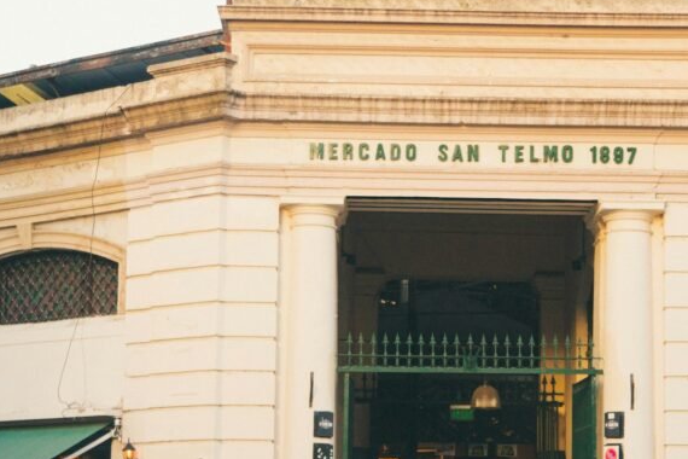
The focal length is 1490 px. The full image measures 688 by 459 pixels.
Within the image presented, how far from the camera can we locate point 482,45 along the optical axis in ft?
54.0

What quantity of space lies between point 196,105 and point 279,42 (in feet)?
3.76

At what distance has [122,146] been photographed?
1729 centimetres

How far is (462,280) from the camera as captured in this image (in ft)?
72.5

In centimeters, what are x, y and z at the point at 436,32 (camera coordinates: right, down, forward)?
(101, -216, 1641)

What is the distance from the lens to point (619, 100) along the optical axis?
52.4 feet

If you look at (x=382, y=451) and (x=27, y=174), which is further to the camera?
(x=382, y=451)

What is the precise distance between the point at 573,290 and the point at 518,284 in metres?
1.38

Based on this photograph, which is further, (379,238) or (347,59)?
(379,238)

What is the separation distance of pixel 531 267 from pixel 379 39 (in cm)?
644

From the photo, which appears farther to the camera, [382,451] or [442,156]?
[382,451]

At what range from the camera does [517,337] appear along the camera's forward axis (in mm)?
22174

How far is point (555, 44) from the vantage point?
53.8 ft

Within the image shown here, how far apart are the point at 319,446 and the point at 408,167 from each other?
3160mm

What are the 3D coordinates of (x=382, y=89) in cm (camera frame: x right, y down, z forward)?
(42, -152, 1632)

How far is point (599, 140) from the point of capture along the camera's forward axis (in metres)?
16.2

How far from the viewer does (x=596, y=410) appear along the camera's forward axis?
1606 cm

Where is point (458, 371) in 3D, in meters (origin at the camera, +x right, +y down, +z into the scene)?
(1.24, 1.55, 16.20)

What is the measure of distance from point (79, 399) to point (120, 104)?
11.1ft

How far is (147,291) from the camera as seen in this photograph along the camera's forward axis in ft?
54.7

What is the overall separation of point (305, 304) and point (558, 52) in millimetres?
3926
